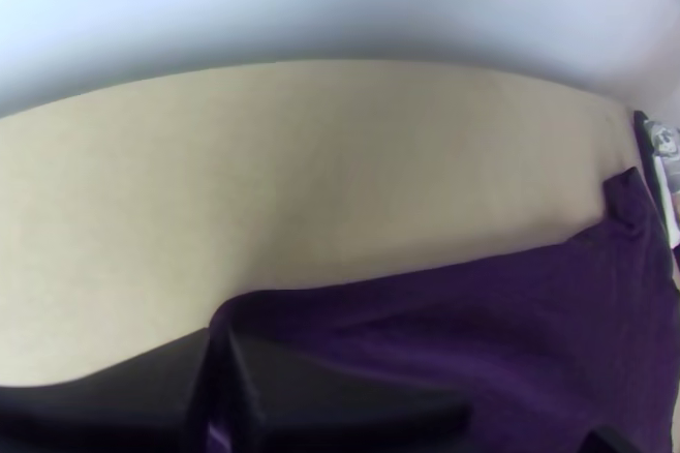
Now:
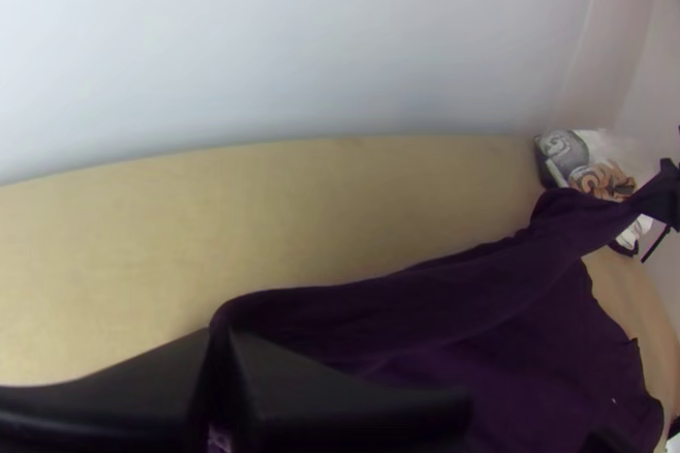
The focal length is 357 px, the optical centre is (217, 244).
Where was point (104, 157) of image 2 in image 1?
[49, 68]
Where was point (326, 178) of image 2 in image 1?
[465, 160]
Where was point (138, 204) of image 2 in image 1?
[77, 227]
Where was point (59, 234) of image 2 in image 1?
out of view
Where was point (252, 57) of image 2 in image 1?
out of view
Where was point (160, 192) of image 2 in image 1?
[126, 192]
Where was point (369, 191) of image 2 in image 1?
[523, 197]
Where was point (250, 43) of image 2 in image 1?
out of view
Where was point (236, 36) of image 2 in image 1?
out of view
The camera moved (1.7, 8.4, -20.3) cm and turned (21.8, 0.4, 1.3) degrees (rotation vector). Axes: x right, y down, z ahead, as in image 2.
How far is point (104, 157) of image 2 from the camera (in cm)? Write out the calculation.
In image 1: (49, 68)
Lens distortion: too large to triangulate
Depth ≈ 49.0 cm
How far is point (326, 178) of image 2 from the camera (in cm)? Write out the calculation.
In image 1: (465, 160)
Lens distortion: too large to triangulate
Depth ≈ 36.8 cm
